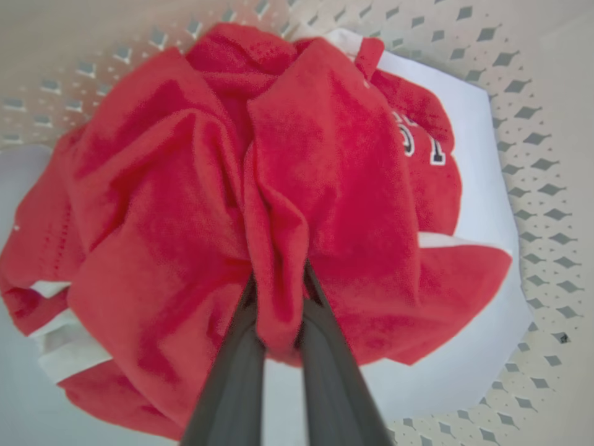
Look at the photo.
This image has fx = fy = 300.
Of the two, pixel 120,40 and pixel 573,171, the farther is pixel 573,171.
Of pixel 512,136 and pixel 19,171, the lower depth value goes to pixel 19,171.
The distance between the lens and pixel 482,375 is 6 in.
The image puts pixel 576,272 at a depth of 5 in.
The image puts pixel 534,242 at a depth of 6 in.
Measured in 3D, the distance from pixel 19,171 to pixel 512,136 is 8 in.
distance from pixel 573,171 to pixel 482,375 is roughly 4 in
